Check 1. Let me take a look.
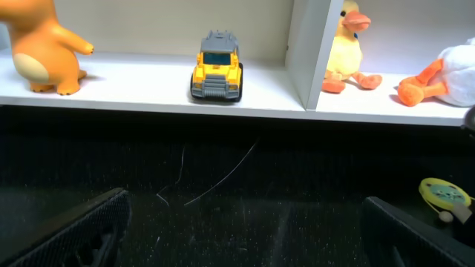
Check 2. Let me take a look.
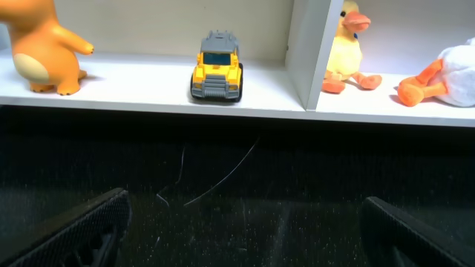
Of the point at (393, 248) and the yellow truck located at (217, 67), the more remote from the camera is the yellow truck located at (217, 67).
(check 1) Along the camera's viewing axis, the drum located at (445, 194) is 29 cm out.
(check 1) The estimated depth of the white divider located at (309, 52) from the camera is 29 cm.
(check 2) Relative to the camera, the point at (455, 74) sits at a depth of 30 cm.
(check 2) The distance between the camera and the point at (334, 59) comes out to 34 cm.
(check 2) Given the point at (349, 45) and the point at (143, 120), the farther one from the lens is the point at (143, 120).
